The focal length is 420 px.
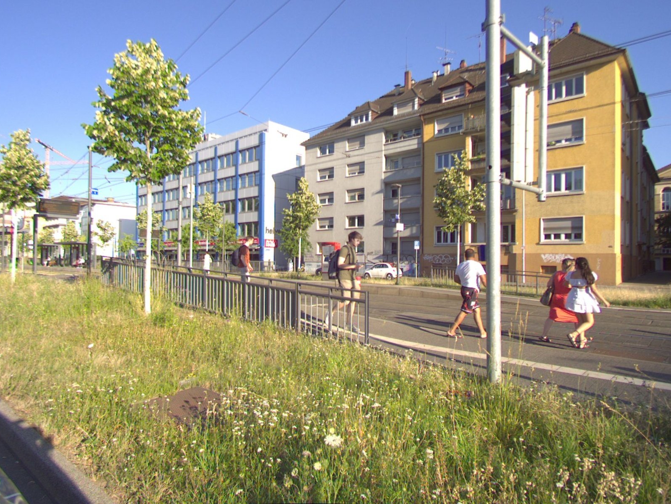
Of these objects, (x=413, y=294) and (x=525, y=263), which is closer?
(x=413, y=294)

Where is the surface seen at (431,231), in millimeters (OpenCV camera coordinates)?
(8871, -1848, 39473)

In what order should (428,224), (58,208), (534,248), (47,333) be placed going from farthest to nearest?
1. (428,224)
2. (534,248)
3. (58,208)
4. (47,333)

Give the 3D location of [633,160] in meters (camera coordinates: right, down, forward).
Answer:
(24.05, -7.20, 35.42)

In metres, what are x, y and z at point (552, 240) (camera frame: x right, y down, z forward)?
(15.51, -0.80, 31.05)

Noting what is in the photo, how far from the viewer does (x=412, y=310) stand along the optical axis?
1206 centimetres

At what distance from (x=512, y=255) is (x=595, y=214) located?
585 cm

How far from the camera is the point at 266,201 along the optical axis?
54874 millimetres

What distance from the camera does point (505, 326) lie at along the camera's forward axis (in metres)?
9.13

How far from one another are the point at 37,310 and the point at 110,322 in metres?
2.60

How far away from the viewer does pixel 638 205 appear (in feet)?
128

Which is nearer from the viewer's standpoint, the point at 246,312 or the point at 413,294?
the point at 246,312

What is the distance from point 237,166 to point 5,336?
53.6 m

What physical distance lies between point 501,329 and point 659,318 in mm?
5191

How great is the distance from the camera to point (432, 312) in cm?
1166

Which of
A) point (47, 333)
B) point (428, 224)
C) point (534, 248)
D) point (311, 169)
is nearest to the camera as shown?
point (47, 333)

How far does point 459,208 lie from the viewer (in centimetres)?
1936

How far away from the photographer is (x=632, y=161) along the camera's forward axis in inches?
1395

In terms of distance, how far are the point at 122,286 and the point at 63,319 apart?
3.36 metres

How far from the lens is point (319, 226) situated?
1900 inches

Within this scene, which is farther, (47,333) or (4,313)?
(4,313)

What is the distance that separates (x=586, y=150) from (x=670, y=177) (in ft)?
229

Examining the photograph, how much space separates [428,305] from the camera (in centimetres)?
1356
